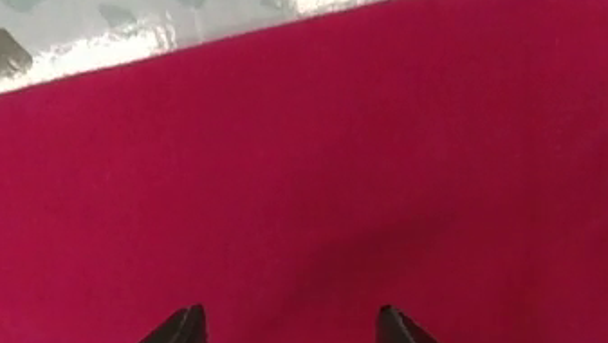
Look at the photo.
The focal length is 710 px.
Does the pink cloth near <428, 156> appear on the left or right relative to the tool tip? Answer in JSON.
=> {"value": "right"}
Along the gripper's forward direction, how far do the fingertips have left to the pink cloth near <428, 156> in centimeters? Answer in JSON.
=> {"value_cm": 4.6}
